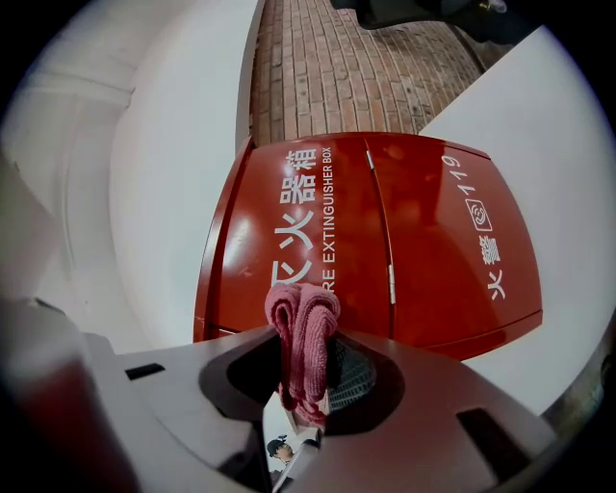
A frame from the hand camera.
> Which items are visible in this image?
A gripper, a folded pink cloth, a red fire extinguisher box, white surfaces and a brick-patterned surface are visible.
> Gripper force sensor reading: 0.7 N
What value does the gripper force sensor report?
The gripper force sensor reports 0.7 N.
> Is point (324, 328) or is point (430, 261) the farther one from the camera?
point (430, 261)
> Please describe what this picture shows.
A gripper holds a folded pink cloth in front of a red fire extinguisher box, which appears sideways beside white surfaces and a brick-patterned surface.
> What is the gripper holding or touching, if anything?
A folded pink cloth.
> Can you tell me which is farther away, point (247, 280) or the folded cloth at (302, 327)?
point (247, 280)
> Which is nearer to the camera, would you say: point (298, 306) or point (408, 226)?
point (298, 306)
